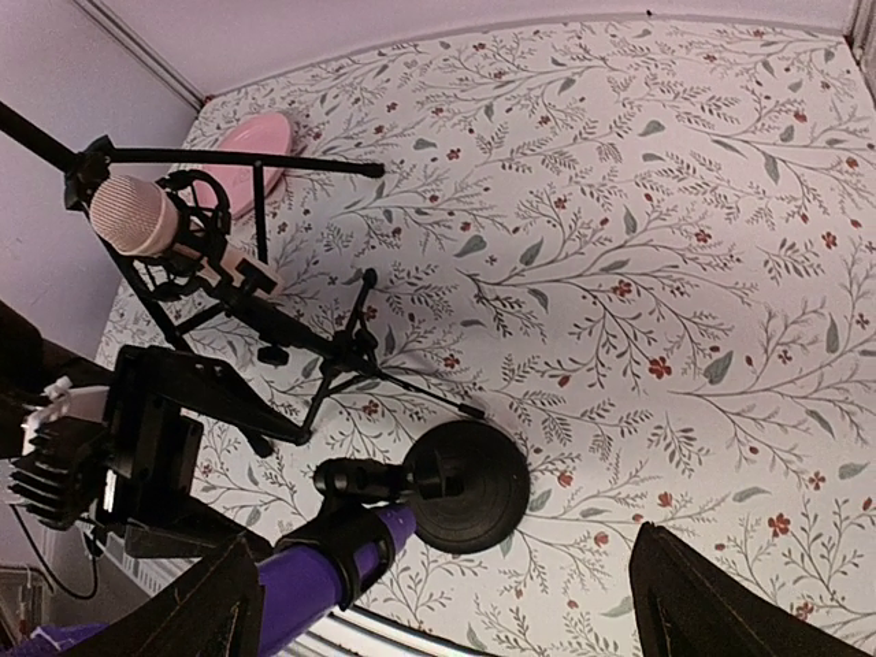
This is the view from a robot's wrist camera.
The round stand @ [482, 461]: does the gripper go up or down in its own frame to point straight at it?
down
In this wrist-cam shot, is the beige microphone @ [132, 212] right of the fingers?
no
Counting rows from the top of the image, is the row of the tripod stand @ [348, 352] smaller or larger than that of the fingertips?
smaller
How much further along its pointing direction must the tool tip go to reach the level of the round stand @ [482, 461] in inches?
8.5 inches
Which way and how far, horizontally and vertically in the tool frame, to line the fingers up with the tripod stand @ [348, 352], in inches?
left 2.9 inches and down 3.6 inches
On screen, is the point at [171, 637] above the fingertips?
no
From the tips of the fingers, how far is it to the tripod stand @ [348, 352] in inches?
11.4 inches
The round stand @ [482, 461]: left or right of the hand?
right
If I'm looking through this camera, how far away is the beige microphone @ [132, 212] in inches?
9.3 inches
